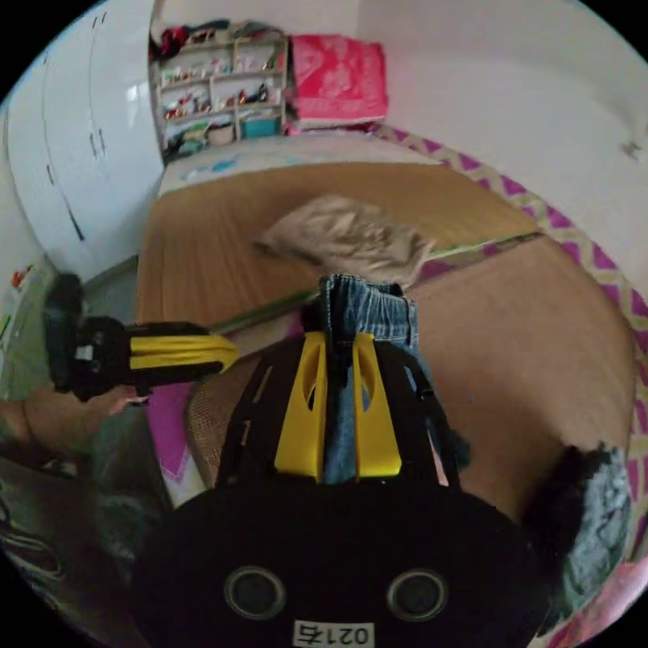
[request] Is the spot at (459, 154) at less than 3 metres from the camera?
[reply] yes
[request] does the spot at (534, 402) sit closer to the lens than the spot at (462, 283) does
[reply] yes
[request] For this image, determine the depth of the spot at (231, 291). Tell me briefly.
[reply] That's 0.572 metres.
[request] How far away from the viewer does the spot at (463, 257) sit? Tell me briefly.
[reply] About 0.739 metres.
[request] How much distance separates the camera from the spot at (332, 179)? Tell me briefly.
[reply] About 1.085 metres from the camera.
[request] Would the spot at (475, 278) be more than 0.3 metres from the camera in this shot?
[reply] yes
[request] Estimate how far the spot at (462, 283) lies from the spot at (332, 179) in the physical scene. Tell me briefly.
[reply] The distance is about 0.874 metres.
